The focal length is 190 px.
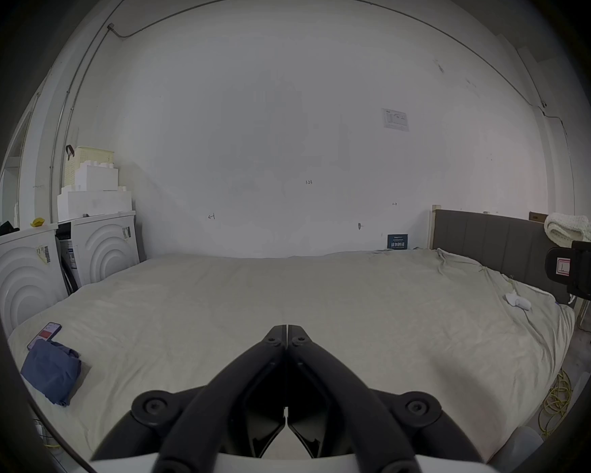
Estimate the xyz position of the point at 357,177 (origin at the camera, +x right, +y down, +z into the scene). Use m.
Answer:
(0.409, -0.385, 1.187)

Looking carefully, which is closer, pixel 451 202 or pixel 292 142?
pixel 292 142

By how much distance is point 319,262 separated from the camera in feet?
3.335

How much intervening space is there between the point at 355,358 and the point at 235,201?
1.091 metres

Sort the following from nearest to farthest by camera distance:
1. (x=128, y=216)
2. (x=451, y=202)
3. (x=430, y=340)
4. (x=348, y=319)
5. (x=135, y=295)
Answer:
(x=430, y=340), (x=348, y=319), (x=135, y=295), (x=128, y=216), (x=451, y=202)

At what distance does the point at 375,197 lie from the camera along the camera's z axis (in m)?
1.211

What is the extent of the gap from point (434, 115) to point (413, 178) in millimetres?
658

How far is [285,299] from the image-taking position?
2.006 ft

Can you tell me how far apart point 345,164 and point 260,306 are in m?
1.016

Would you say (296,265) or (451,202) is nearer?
(296,265)

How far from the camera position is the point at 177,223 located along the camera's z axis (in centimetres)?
117.5

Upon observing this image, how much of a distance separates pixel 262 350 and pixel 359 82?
161.9 cm

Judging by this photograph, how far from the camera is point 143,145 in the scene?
1057 millimetres

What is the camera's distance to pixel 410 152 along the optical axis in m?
1.167

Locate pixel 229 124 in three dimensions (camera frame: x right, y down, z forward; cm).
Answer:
(-42.6, -74.5, 108.7)

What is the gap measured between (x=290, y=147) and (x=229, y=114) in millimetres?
488

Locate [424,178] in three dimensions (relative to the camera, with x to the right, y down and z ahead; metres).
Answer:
(0.976, -0.441, 1.200)

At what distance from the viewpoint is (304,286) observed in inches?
28.02

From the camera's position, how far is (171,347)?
1.096 feet

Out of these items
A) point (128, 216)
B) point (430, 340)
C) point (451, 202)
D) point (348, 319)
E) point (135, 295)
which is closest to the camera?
point (430, 340)

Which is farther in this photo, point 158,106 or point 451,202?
point 451,202

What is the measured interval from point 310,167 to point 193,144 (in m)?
0.814

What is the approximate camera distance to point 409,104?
1.099 metres
